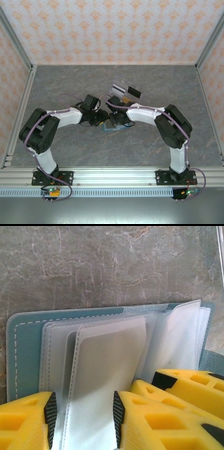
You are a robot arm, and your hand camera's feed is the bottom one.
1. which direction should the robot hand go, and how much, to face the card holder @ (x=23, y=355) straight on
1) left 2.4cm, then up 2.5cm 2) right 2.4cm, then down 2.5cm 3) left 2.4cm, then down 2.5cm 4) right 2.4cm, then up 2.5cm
1)
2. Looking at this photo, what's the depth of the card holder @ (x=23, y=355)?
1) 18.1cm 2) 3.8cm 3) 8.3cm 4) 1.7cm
3)
